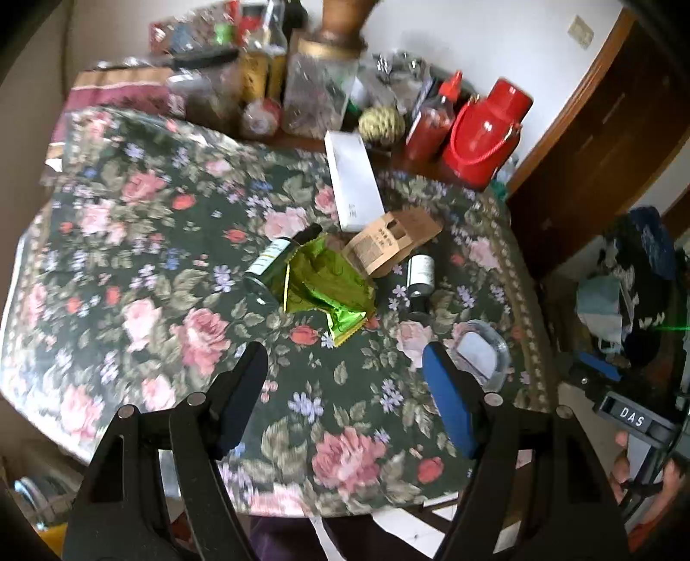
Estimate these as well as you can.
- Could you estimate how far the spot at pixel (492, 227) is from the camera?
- Estimated at 363 millimetres.
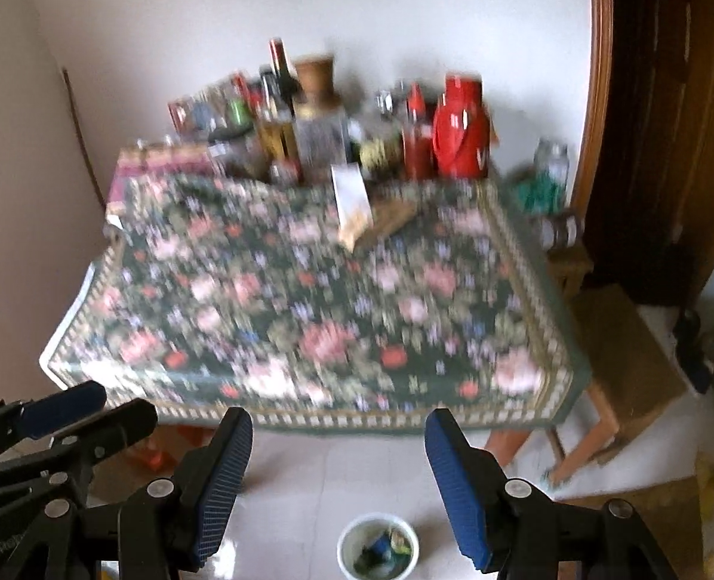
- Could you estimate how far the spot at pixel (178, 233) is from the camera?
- Estimated at 611 millimetres.
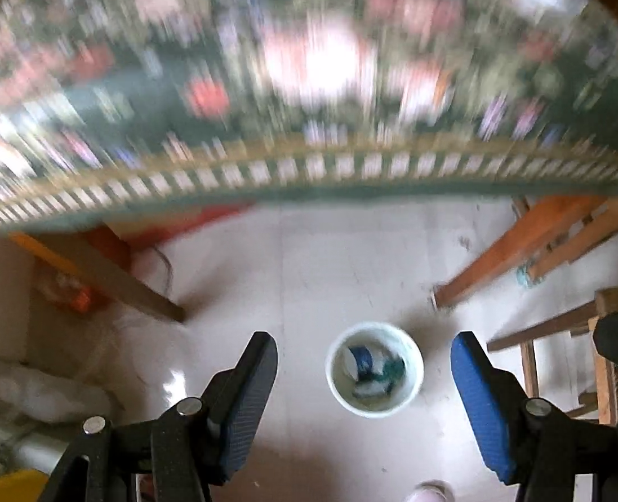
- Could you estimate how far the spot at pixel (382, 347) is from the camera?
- Estimated at 721 millimetres.
